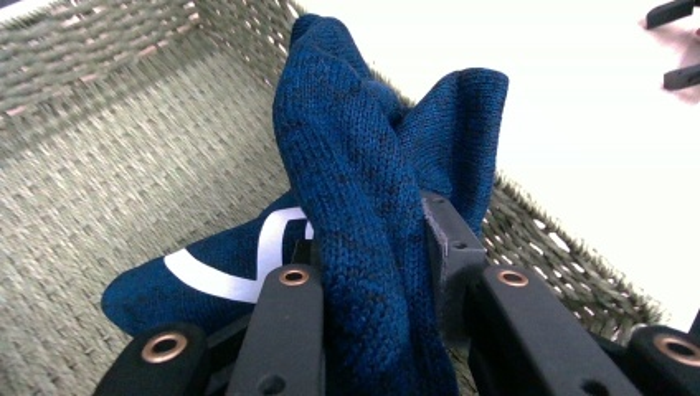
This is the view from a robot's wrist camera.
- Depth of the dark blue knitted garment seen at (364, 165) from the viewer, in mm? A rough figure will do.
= 95
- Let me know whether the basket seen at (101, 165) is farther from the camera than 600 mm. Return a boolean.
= False
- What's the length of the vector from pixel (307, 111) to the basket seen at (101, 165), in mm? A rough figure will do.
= 249
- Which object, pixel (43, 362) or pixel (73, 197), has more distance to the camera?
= pixel (73, 197)
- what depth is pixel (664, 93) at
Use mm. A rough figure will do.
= 379
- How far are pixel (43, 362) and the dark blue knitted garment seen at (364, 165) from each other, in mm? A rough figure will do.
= 248
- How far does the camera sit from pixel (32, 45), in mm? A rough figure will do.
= 253
